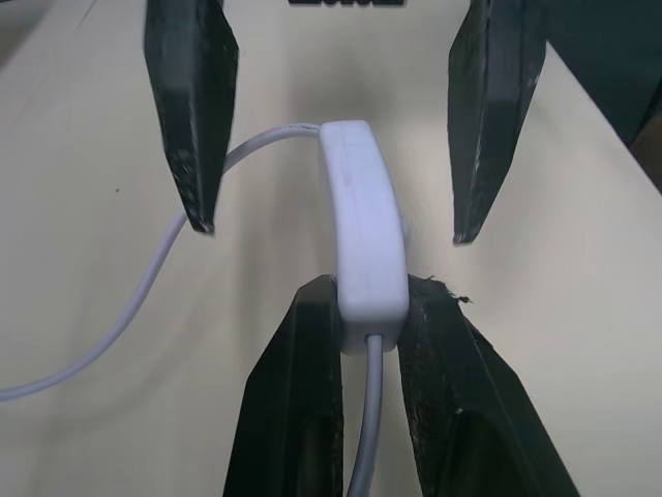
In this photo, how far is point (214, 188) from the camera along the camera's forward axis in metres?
0.10

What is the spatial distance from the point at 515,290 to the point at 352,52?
208mm

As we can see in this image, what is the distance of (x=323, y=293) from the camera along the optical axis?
0.08 m

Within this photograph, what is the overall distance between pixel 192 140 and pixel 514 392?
78 millimetres

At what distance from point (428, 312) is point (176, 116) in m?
0.07

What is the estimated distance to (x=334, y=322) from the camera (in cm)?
7.3

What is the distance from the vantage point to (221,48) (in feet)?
0.31

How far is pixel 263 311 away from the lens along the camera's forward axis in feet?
0.58

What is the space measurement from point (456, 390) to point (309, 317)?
28 millimetres

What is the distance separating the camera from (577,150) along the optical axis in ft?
0.66

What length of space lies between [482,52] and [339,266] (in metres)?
0.05

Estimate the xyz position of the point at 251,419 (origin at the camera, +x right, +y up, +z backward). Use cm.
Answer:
(-1.2, -2.6, -6.2)

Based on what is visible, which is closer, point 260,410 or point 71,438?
point 260,410

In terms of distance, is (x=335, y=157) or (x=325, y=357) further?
(x=335, y=157)

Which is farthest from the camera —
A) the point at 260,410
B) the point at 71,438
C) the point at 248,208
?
the point at 248,208

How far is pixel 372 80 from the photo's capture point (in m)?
0.26

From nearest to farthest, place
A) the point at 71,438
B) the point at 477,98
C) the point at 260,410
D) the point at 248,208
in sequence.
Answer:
the point at 260,410 < the point at 477,98 < the point at 71,438 < the point at 248,208

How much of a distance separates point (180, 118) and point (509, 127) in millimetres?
68

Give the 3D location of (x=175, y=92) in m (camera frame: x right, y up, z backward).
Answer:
(-0.033, 0.033, -0.085)

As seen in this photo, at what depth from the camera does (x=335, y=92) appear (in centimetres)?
26.2

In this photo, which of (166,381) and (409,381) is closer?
(409,381)

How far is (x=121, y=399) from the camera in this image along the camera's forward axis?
0.543 ft

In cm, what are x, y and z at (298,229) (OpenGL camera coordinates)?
(-1.6, 1.0, -20.0)
